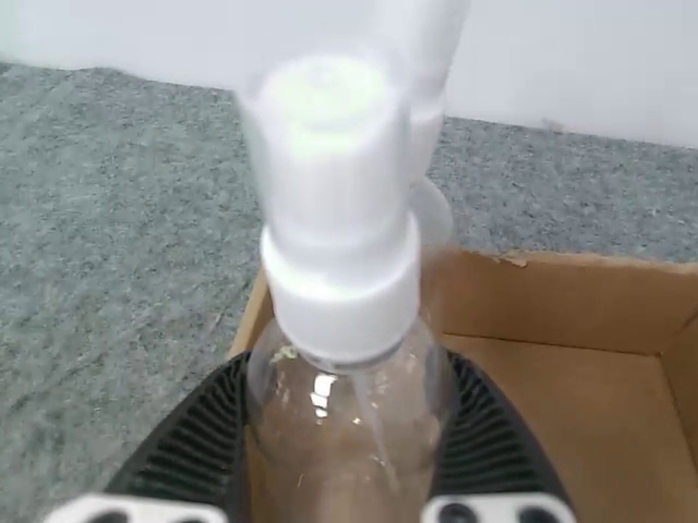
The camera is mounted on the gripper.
Determine whether pixel (468, 320) is positioned at a distance of less than 5 inches from the camera. (Y/N)
N
Is pixel (669, 344) less than 10 inches out from the lens? (Y/N)
Y
Roughly how far is the upright bottle at (349, 376) from pixel (145, 329) in the actual scene? Answer in a sentence.
My estimate is 6.0 inches.
Q: distance between pixel (143, 503) and pixel (236, 25)? Tell me briefly.
Approximately 11.5 inches.
